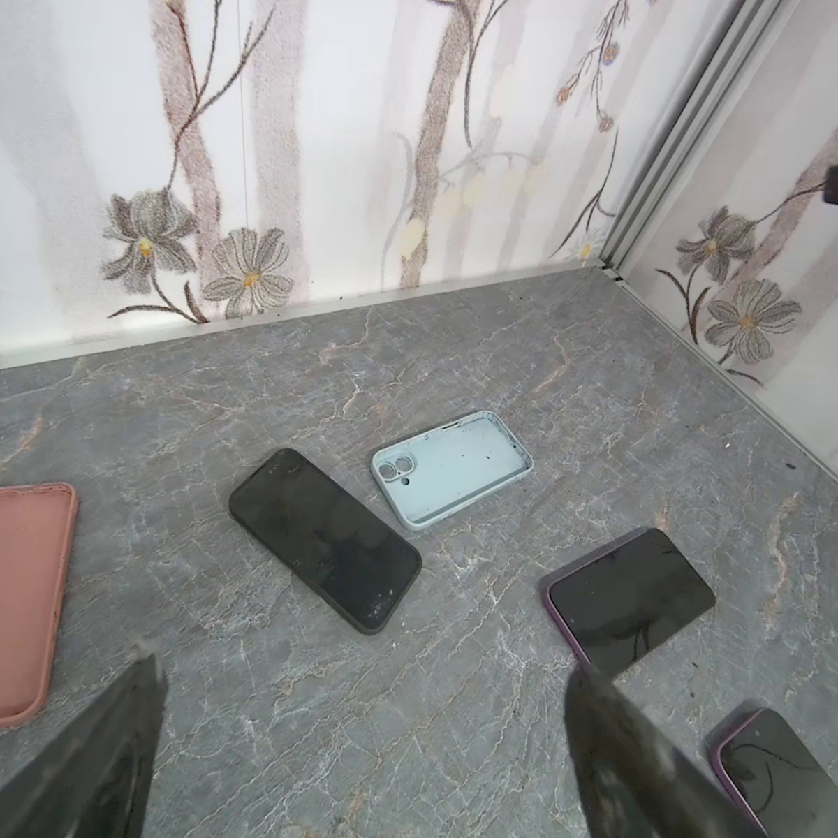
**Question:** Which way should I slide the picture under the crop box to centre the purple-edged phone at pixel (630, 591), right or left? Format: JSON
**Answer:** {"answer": "left"}

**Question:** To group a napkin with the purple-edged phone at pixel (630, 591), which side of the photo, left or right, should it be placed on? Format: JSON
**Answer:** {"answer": "right"}

